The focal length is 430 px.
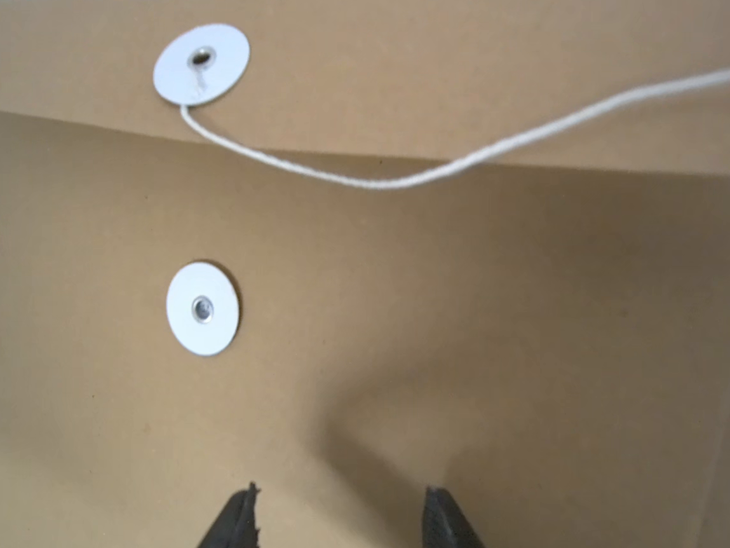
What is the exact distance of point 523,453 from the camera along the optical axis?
0.098 meters

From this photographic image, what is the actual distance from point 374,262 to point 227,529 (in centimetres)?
6.2

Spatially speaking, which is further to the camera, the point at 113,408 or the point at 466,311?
the point at 113,408

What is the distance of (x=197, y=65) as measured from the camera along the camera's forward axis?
0.107 m

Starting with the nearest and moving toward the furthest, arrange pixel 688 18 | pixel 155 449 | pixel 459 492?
pixel 688 18, pixel 459 492, pixel 155 449

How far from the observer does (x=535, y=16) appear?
0.088 meters

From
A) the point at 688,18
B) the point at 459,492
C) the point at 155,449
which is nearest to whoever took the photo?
the point at 688,18

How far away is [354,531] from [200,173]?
102 mm

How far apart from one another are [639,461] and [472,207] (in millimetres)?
60

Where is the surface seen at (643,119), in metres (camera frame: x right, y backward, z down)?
(0.045, -0.073, -0.024)

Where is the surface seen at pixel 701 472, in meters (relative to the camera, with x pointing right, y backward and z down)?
(0.066, -0.088, 0.036)

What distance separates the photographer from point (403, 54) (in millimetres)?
92

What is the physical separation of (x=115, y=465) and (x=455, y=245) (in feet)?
0.413

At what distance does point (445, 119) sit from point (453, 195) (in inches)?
0.83

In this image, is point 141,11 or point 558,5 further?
point 141,11

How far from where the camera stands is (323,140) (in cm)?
8.7

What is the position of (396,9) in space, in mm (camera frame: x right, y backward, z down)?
(7, -99, -57)

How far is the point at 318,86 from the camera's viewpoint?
0.094 metres

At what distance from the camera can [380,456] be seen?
110 millimetres

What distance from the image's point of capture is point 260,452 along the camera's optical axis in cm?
12.0

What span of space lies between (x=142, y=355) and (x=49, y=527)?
0.075 metres

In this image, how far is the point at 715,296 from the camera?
8.5 centimetres
